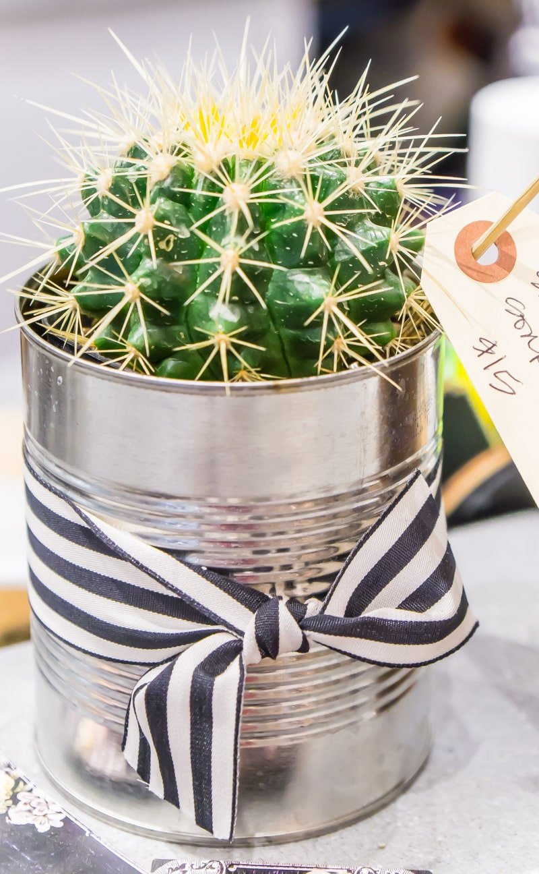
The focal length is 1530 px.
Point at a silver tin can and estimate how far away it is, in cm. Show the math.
Location: (259, 533)
Edge pixels: (220, 386), (269, 841)
Span in the image = √((269 − 220)² + (841 − 386)²) = 458 px
True span ≈ 11.1 cm
Depth = focal length × true span ÷ span in the image = 1530 × 11.1 ÷ 458 = 37.1 cm
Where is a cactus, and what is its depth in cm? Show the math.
Location: (241, 228)
Edge pixels: (24, 288), (436, 197)
Span in the image = √((436 − 24)² + (288 − 197)²) = 422 px
True span ≈ 10.0 cm
Depth = focal length × true span ÷ span in the image = 1530 × 10.0 ÷ 422 = 36.3 cm
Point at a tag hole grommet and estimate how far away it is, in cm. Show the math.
Location: (474, 264)
Edge pixels: (457, 236), (511, 270)
Span in the image = √((511 − 457)² + (270 − 236)²) = 64 px
True span ≈ 1.6 cm
Depth = focal length × true span ÷ span in the image = 1530 × 1.6 ÷ 64 = 38.2 cm
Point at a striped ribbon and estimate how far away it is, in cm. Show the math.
Location: (232, 626)
Edge pixels: (54, 634), (467, 602)
Span in the image = √((467 − 54)² + (634 − 602)²) = 414 px
True span ≈ 10.0 cm
Depth = focal length × true span ÷ span in the image = 1530 × 10.0 ÷ 414 = 37.0 cm
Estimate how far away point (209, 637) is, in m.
0.365
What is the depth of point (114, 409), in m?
0.359
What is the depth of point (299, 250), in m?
0.351
